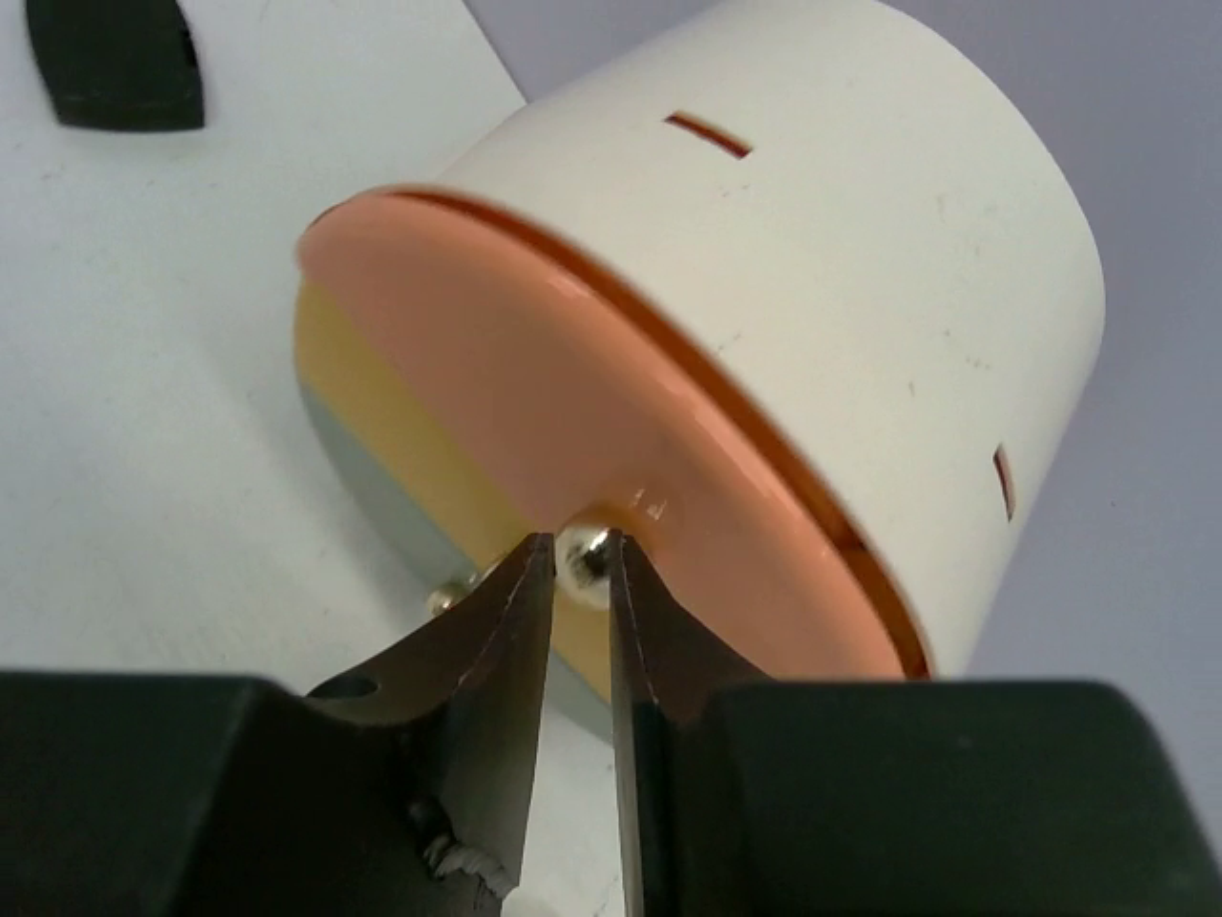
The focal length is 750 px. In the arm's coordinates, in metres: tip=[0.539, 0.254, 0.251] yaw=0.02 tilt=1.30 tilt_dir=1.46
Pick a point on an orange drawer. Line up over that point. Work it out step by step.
Orange drawer: at (573, 363)
Spot straight below the gripper: (378, 669)
Error right in the picture ≈ -0.004 m
Error up in the picture ≈ 0.040 m
Picture right, in the arm's axes = (cos(yaw), sin(yaw)) = (cos(0.02), sin(0.02)) = (1.000, 0.020)
Picture up, in the arm's axes = (-sin(yaw), cos(yaw)) = (-0.020, 1.000)
Move = error right × picture right + error up × picture up = -0.004 × (1.000, 0.020) + 0.040 × (-0.020, 1.000) = (-0.005, 0.040) m
Goal = tip + move = (0.539, 0.254) + (-0.005, 0.040) = (0.534, 0.294) m
Distance to move = √((-0.005)² + 0.040²) = 0.040 m
Lined up before the move (within 0.02 m)? 0.040 ≥ 0.02, so no
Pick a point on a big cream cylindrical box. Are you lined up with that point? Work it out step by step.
Big cream cylindrical box: at (821, 251)
Spot straight below the gripper: (378, 669)
Error right in the picture ≈ 0.040 m
Error up in the picture ≈ 0.064 m
Picture right, in the arm's axes = (cos(yaw), sin(yaw)) = (cos(0.02), sin(0.02)) = (1.000, 0.020)
Picture up, in the arm's axes = (-sin(yaw), cos(yaw)) = (-0.020, 1.000)
Move = error right × picture right + error up × picture up = 0.040 × (1.000, 0.020) + 0.064 × (-0.020, 1.000) = (0.039, 0.065) m
Goal = tip + move = (0.539, 0.254) + (0.039, 0.065) = (0.578, 0.319) m
Distance to move = √(0.039² + 0.065²) = 0.076 m
Lined up (within 0.02 m)? 0.076 ≥ 0.02, so no
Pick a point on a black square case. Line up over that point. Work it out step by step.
Black square case: at (119, 69)
Spot straight below the gripper: (378, 669)
Error right in the picture ≈ -0.154 m
Error up in the picture ≈ 0.254 m
Picture right, in the arm's axes = (cos(yaw), sin(yaw)) = (cos(0.02), sin(0.02)) = (1.000, 0.020)
Picture up, in the arm's axes = (-sin(yaw), cos(yaw)) = (-0.020, 1.000)
Move = error right × picture right + error up × picture up = -0.154 × (1.000, 0.020) + 0.254 × (-0.020, 1.000) = (-0.159, 0.251) m
Goal = tip + move = (0.539, 0.254) + (-0.159, 0.251) = (0.380, 0.505) m
Distance to move = √((-0.159)² + 0.251²) = 0.297 m
Lined up before the move (within 0.02 m)? 0.297 ≥ 0.02, so no
